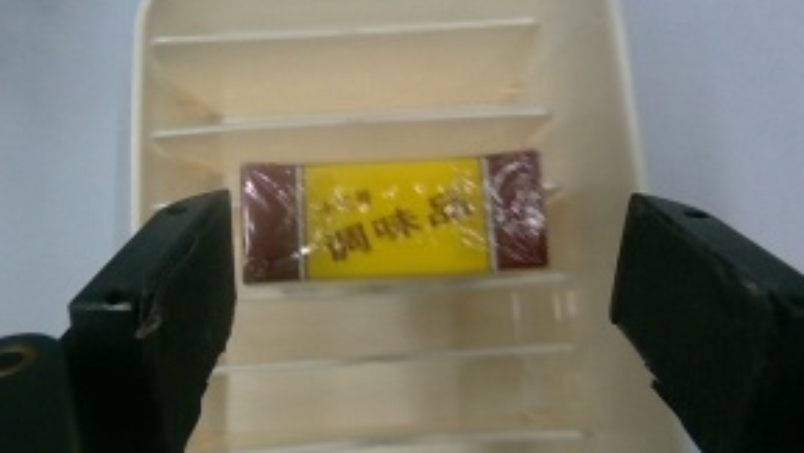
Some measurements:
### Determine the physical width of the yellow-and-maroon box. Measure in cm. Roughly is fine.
2 centimetres.

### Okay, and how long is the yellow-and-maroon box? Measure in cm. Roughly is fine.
6 centimetres.

